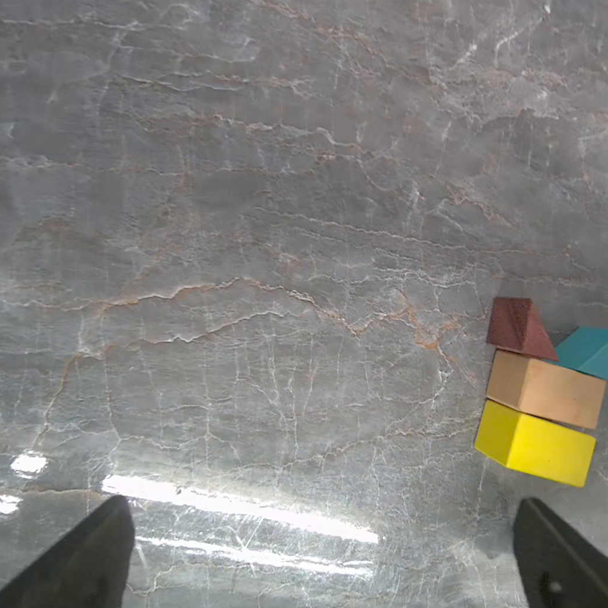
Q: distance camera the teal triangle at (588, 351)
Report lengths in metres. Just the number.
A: 0.241
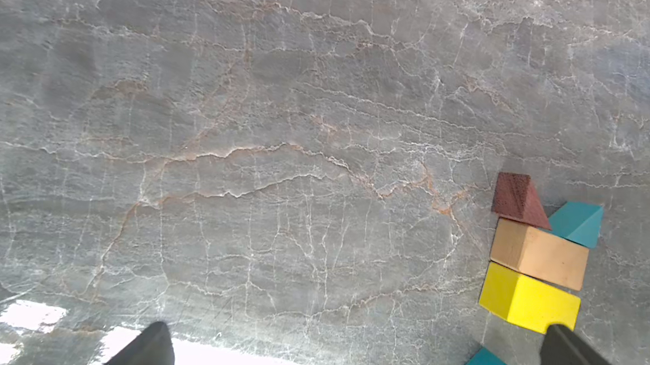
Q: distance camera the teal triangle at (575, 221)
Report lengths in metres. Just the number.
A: 0.275
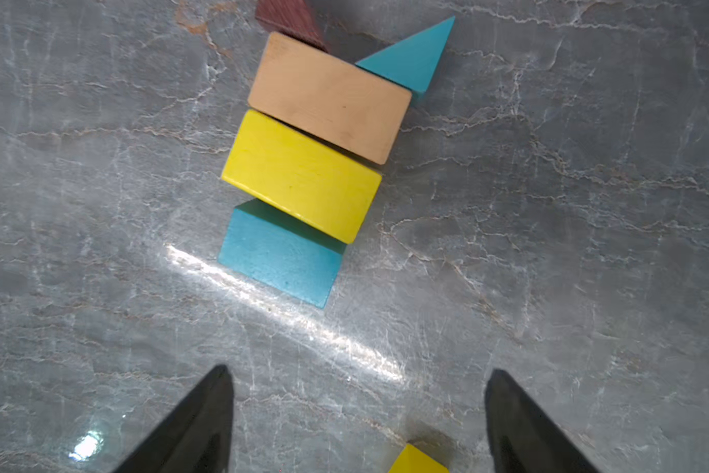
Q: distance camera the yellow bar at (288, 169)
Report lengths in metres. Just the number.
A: 0.140
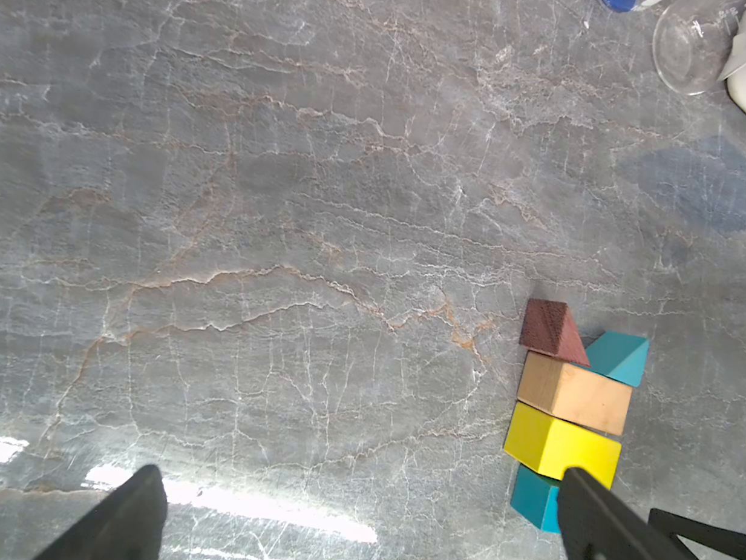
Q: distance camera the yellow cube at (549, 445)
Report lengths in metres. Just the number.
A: 0.225
